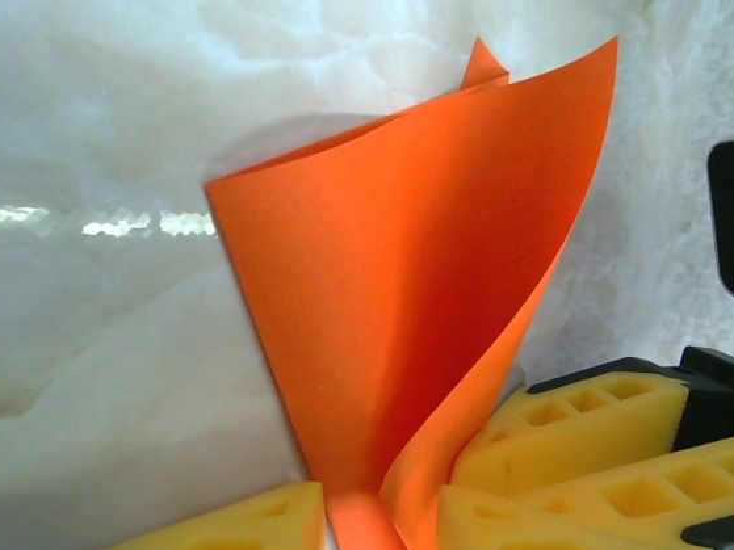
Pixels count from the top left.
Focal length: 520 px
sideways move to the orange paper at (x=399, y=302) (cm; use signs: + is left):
-0.3
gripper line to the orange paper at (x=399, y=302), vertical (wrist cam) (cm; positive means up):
3.1
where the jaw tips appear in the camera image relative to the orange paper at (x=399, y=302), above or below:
below
